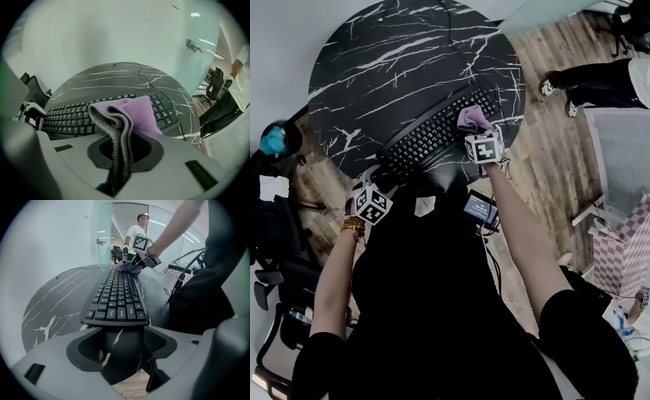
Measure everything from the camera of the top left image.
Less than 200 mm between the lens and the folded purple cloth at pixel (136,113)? yes
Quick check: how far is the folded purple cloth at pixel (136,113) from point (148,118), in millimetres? 21
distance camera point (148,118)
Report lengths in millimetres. 89
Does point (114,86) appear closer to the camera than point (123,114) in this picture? no
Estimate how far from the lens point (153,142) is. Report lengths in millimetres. 53
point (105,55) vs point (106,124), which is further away point (105,55)
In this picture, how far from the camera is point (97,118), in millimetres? 80
